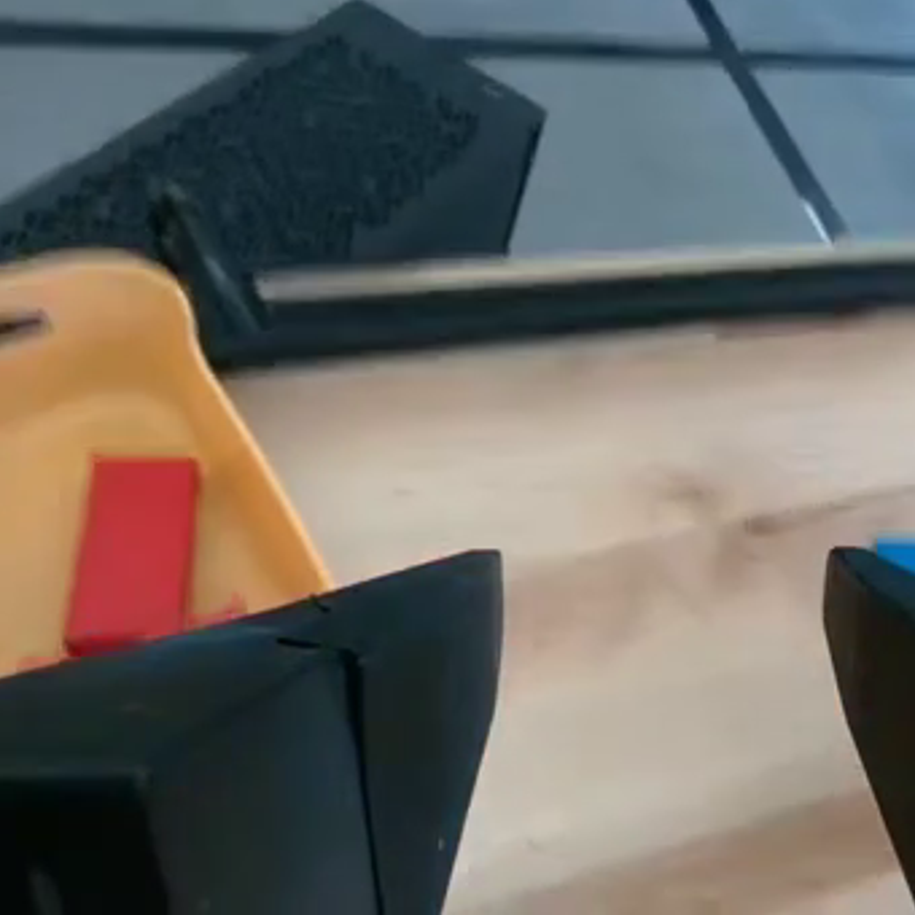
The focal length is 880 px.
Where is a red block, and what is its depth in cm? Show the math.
Position in the image: (141, 499)
Opposite edges: (79, 550), (188, 565)
Apparent size = sqrt((188 - 79)^2 + (565 - 550)^2) = 110 px
Actual size: about 3.1 cm
Distance = focal length * actual size / apparent size = 880 * 3.1 / 110 = 24.8 cm
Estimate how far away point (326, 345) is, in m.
0.326
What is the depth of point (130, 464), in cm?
27.3
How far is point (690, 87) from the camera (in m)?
2.050
